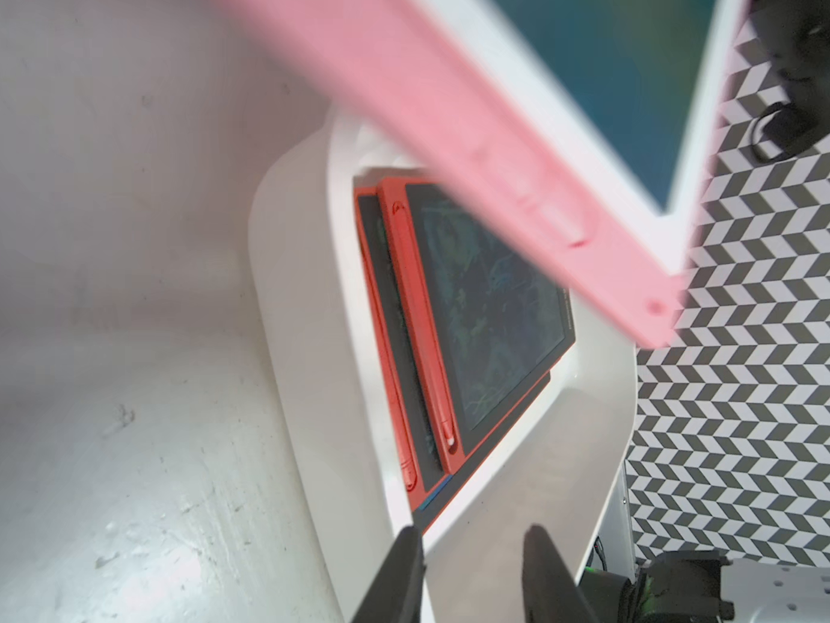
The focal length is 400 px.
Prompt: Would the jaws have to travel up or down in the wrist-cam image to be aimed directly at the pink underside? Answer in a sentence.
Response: In the camera picture, the vertical way to aim at the pink underside is up.

